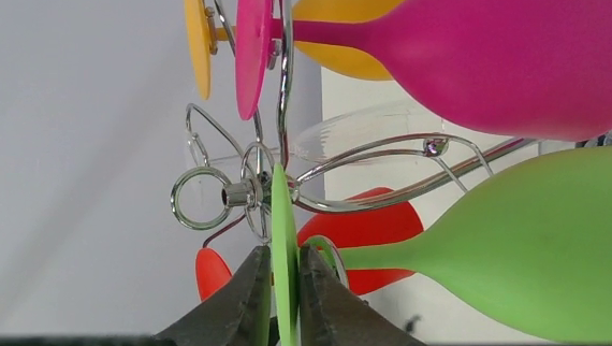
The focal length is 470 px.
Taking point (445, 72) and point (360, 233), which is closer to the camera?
point (445, 72)

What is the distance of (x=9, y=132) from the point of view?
73.5cm

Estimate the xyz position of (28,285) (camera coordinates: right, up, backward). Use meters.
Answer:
(-0.481, -0.194, -0.772)

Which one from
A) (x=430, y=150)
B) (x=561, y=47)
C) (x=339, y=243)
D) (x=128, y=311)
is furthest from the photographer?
(x=128, y=311)

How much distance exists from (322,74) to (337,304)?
837 mm

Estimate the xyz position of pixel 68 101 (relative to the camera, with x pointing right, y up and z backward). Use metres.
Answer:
(-0.398, 0.119, -0.763)

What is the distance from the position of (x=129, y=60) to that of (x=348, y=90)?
0.379 metres

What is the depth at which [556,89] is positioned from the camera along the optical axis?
19.4 cm

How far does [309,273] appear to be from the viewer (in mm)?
114

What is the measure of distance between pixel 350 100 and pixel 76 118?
1.525ft

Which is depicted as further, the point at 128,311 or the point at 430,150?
the point at 128,311

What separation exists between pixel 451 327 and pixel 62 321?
0.662 meters

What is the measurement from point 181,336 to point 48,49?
0.812 m

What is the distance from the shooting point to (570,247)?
0.151m

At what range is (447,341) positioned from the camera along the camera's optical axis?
623 mm

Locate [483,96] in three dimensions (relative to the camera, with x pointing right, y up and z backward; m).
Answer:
(0.074, 0.032, -0.197)

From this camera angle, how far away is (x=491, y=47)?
18.8 cm

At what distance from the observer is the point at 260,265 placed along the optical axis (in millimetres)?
119

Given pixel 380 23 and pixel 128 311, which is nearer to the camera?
pixel 380 23

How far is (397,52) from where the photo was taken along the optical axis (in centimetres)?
20.0

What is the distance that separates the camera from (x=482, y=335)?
1.838ft

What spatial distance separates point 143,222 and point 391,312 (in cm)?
46.5

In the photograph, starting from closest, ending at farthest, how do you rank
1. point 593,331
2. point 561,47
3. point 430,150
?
point 593,331 < point 561,47 < point 430,150
